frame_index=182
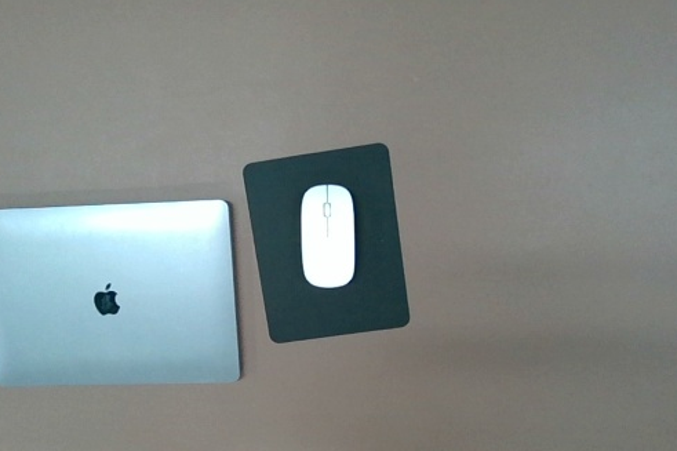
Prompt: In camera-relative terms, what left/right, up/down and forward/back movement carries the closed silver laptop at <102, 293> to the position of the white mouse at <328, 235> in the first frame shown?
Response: 10.4 inches right, 2.5 inches up, 1.3 inches back.

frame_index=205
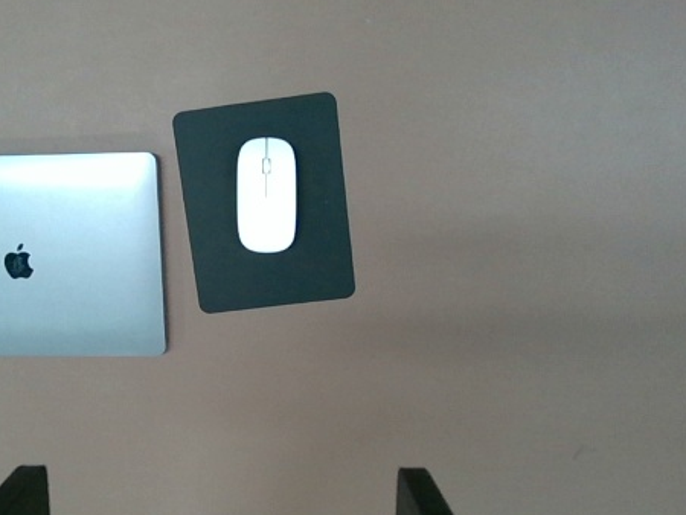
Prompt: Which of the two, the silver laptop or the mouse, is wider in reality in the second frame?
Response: The silver laptop.

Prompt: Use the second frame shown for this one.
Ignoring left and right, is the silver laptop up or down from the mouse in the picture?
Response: Down.

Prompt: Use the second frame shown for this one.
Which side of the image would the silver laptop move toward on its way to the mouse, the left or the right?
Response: Right.

